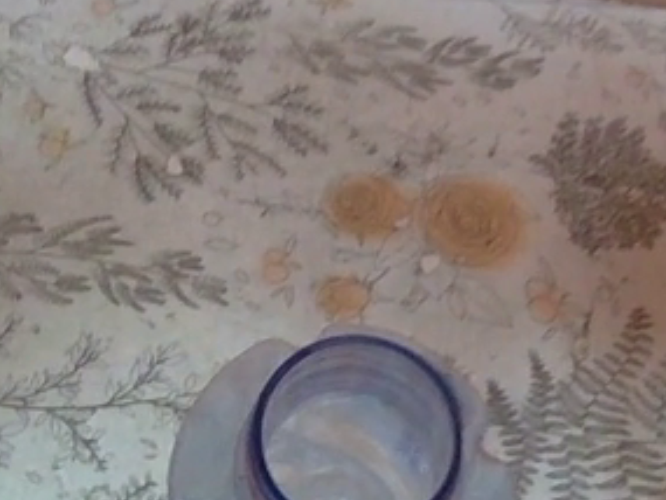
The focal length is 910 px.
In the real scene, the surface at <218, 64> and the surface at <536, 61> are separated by 13.1 centimetres, point to point.
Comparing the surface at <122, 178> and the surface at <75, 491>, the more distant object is the surface at <122, 178>.
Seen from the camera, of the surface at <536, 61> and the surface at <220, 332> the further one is the surface at <536, 61>.
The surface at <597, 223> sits 34.4 centimetres from the camera.
